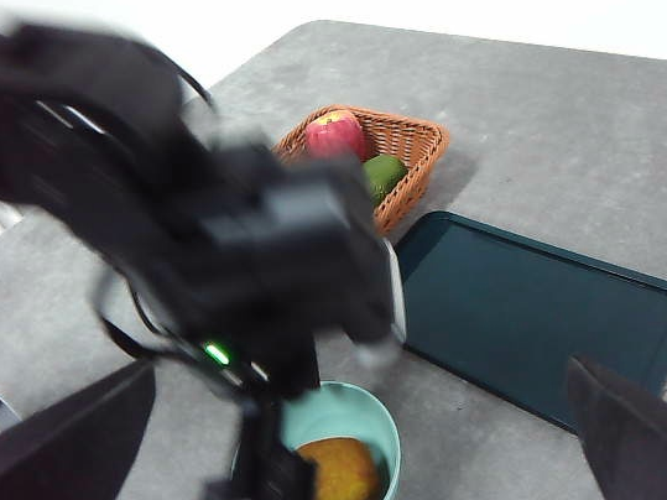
Is the surface at (337, 107) less than 50 in from the camera? (Y/N)
Answer: Y
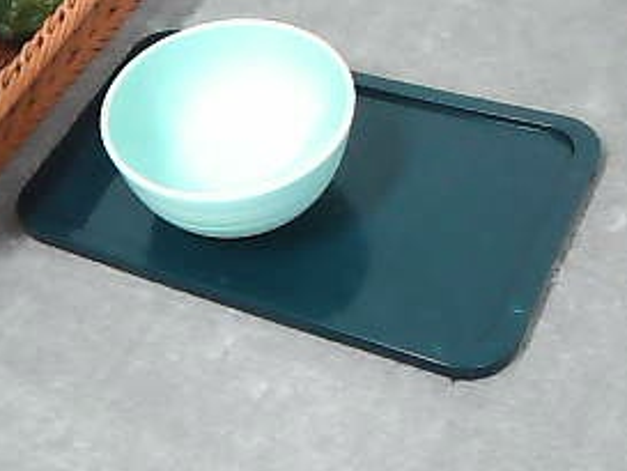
Is the surface at (187, 228) less than 10 in from the camera? (Y/N)
Answer: N
